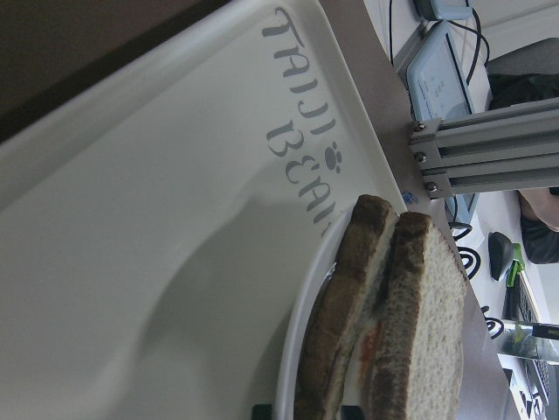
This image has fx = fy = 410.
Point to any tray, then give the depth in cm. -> [132, 219], 16.0 cm
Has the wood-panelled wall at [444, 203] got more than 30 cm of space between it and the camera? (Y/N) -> not in view
